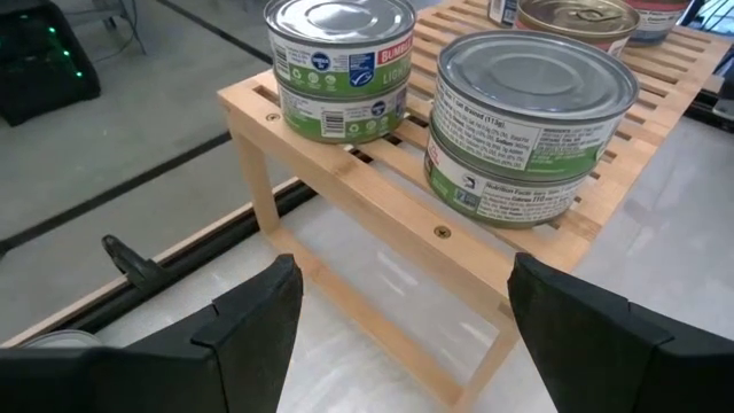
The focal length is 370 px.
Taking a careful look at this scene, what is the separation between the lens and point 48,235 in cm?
137.7

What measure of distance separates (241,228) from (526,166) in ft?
1.00

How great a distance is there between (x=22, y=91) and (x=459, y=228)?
2441 mm

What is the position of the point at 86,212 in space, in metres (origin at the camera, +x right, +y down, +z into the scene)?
(-1.127, 0.010, 1.457)

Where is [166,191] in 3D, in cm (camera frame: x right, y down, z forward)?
(-85.0, -8.1, 154.0)

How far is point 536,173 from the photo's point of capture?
15.7 cm

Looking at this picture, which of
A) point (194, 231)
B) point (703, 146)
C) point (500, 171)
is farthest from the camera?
point (194, 231)

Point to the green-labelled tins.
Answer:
[340,67]

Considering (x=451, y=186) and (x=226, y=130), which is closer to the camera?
(x=451, y=186)

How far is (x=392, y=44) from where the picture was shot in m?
0.19

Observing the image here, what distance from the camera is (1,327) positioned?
3.732 ft

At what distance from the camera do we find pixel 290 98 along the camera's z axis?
0.705ft

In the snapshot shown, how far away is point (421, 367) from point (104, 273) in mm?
1369

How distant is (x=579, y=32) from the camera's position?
0.25m

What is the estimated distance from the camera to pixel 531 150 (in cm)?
14.9

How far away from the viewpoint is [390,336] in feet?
1.04

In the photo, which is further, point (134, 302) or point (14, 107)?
point (14, 107)

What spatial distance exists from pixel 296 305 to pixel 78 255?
1.60 meters
